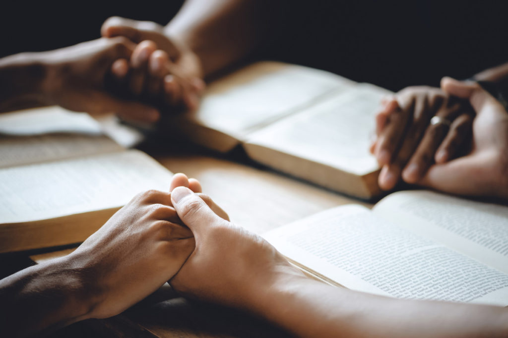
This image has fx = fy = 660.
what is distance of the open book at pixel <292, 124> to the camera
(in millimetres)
787 mm

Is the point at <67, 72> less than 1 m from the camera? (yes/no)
Yes

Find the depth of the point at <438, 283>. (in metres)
0.561 m

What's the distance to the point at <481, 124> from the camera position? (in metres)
0.705 m

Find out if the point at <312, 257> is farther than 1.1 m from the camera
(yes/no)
No

